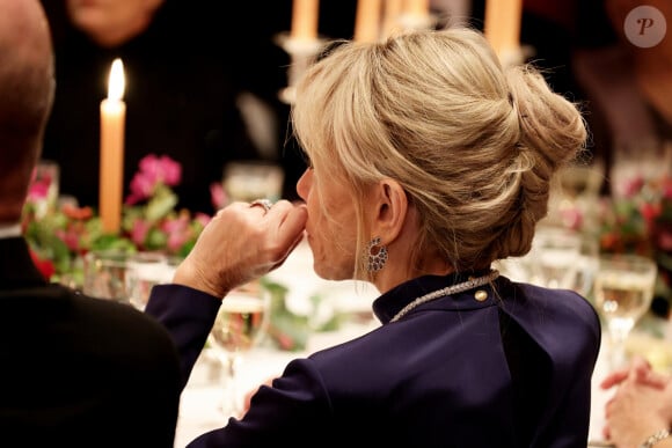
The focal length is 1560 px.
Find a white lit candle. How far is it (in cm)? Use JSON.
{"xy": [112, 149], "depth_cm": 176.5}
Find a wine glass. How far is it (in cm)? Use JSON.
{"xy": [238, 336], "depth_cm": 160.0}
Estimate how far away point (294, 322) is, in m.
1.90
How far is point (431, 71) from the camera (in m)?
1.40
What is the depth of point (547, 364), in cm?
140.1
